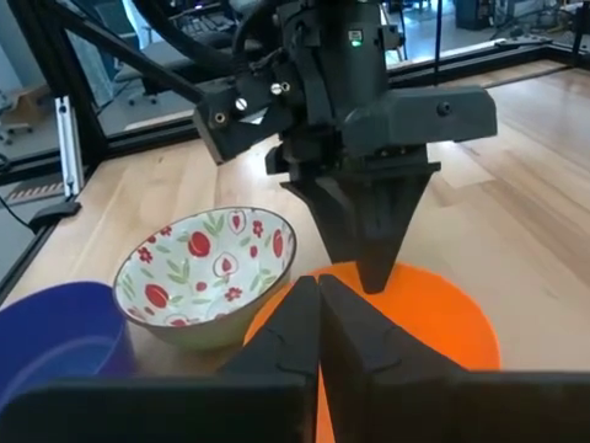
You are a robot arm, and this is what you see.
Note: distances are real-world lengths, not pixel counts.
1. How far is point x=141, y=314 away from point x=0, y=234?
Just about 0.380 m.
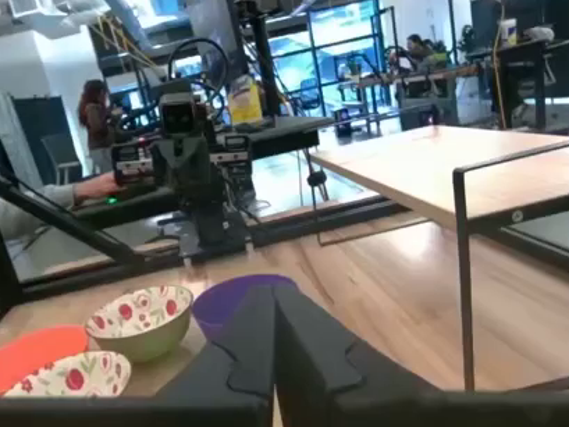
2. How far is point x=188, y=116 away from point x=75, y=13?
Just about 3.971 m.
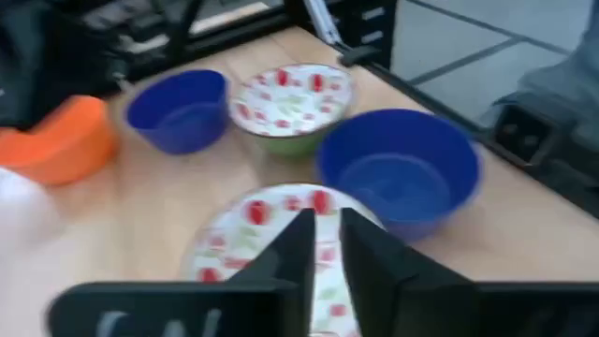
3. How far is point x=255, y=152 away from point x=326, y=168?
Just about 0.107 m.
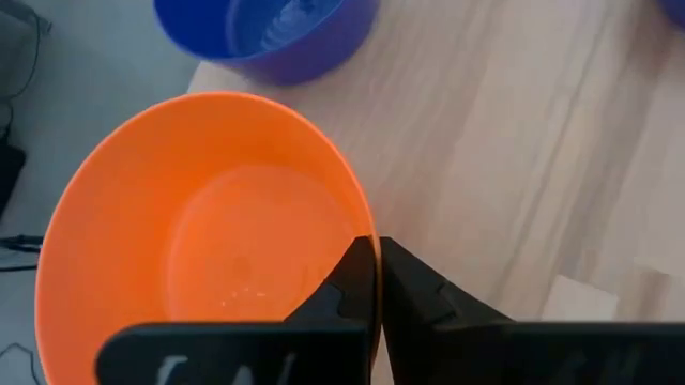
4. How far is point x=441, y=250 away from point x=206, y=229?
Just about 0.199 m.
